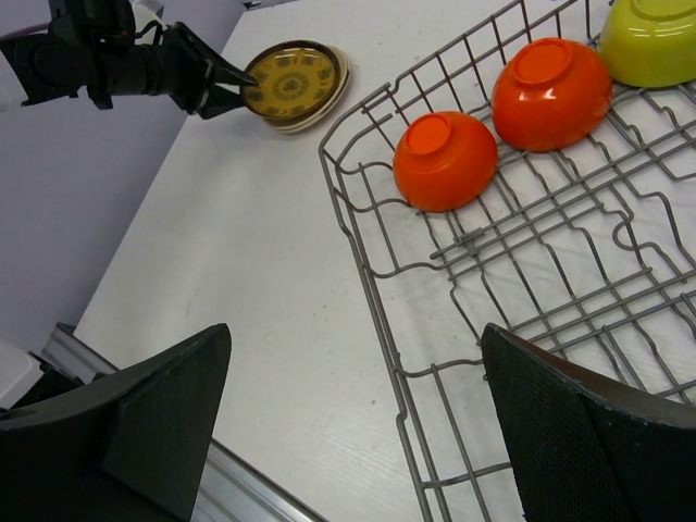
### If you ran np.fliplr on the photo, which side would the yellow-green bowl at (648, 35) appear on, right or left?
left

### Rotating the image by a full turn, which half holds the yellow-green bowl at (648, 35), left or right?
right

